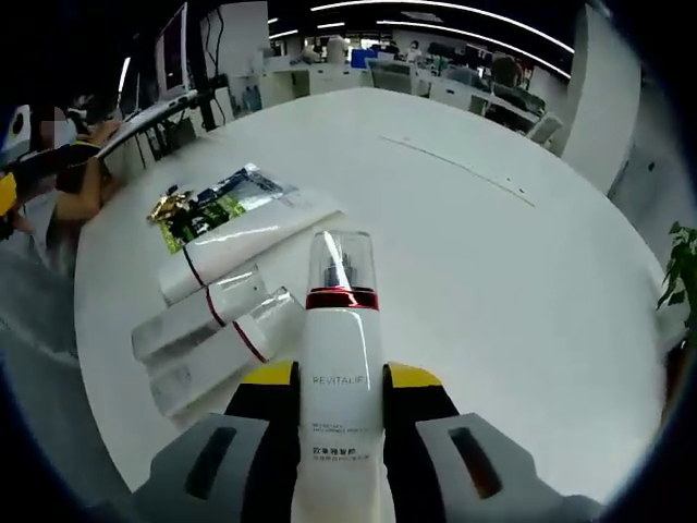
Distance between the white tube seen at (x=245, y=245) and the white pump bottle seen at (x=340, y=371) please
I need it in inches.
5
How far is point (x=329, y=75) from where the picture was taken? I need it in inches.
80
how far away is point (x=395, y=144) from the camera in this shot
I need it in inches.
14
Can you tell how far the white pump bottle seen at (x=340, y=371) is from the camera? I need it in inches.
4
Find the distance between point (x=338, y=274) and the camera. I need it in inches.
5
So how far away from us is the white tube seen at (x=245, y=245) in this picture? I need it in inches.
7
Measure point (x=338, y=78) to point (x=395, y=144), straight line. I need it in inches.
98
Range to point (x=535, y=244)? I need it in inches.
8
